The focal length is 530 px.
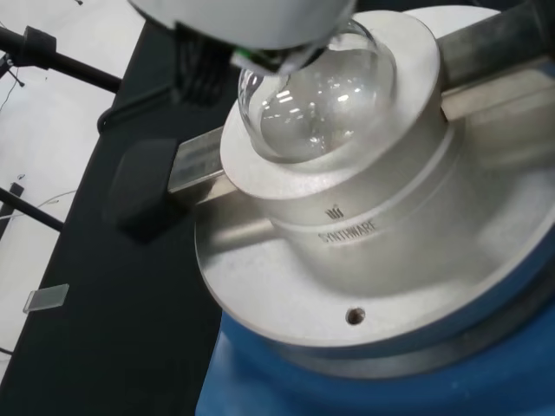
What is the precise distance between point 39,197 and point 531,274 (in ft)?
7.85

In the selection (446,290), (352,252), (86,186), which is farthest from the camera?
(86,186)

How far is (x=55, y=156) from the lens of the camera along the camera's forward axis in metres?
2.40

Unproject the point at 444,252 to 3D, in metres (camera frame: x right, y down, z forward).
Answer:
(0.046, 0.012, 0.149)

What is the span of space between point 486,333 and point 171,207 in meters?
0.12

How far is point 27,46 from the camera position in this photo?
0.53 metres

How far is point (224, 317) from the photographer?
0.23m

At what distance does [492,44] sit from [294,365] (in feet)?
0.40

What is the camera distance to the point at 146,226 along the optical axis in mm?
199

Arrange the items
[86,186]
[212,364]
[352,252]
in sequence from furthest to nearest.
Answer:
1. [86,186]
2. [212,364]
3. [352,252]

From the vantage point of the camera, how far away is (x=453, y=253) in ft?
0.48

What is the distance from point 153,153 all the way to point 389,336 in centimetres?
12.0

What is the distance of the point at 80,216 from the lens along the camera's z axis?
0.46m

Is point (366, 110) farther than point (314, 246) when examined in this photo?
No

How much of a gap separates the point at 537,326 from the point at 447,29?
4.17 inches

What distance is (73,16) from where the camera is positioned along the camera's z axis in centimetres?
333.6

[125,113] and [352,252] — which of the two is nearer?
[352,252]

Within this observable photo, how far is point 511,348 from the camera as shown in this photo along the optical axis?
6.13 inches

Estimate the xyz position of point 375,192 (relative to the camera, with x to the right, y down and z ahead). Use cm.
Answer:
(2.7, -0.5, 15.2)

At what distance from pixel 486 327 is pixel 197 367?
0.19m

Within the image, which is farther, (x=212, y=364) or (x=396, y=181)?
(x=212, y=364)

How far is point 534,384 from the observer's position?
148mm

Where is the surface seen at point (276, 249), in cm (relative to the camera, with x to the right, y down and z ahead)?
(-0.1, 1.4, 18.1)
